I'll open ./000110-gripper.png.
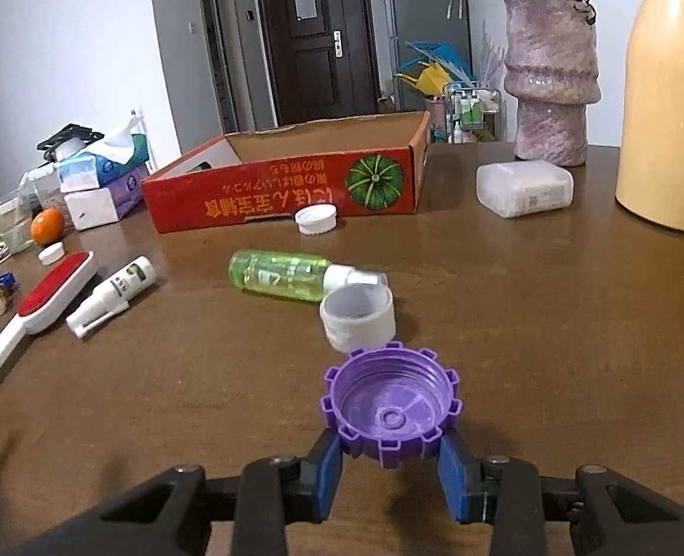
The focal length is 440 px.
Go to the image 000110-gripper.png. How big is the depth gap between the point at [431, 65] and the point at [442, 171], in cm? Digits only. 197.4
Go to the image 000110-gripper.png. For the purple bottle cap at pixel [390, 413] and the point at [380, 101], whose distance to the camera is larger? point at [380, 101]
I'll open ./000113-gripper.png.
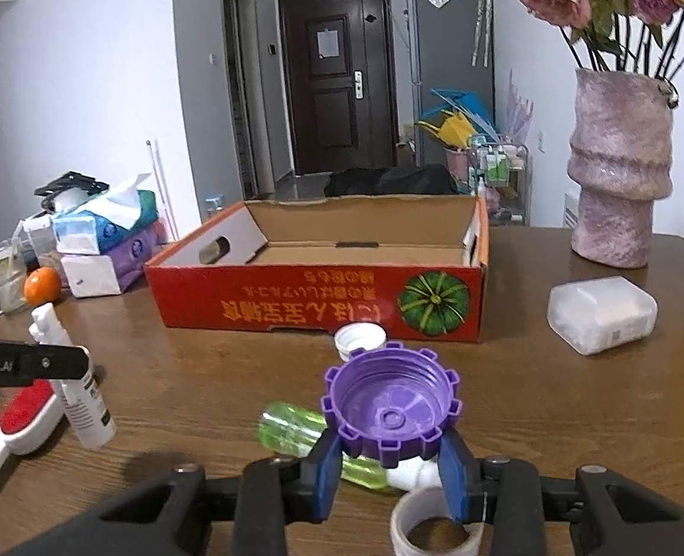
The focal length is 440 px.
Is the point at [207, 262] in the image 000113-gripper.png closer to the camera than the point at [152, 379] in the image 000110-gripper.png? no
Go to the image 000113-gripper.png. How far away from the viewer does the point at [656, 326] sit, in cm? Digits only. 35.5
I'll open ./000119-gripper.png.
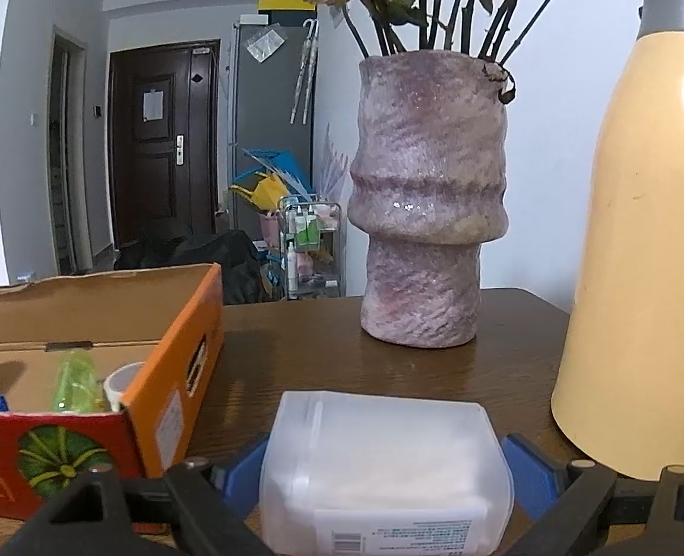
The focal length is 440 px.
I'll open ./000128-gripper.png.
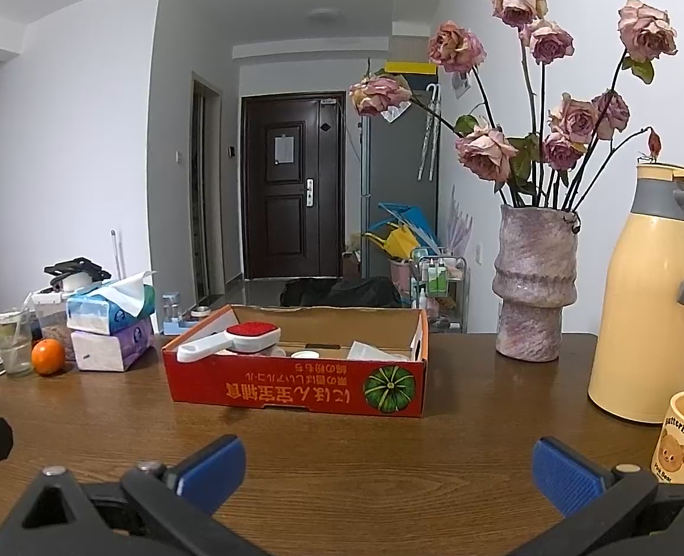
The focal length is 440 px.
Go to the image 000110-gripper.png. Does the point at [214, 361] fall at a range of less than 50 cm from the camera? yes
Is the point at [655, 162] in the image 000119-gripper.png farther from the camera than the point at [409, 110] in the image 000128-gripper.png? no
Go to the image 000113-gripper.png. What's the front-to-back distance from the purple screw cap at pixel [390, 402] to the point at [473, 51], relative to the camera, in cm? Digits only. 251.2
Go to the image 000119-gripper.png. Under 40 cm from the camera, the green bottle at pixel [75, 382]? yes
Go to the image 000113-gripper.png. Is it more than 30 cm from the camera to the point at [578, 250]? yes
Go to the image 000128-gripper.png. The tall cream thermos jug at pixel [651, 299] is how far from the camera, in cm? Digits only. 41.9
